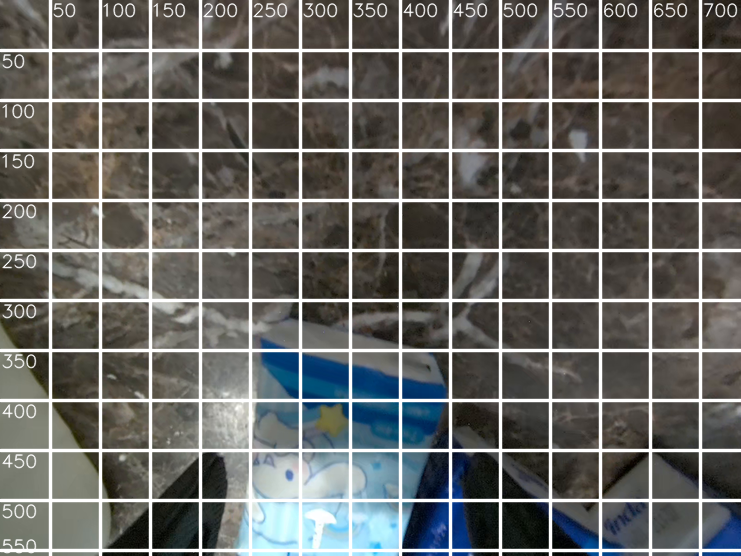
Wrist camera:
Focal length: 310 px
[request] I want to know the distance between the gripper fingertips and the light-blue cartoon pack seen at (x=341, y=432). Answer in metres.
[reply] 0.015
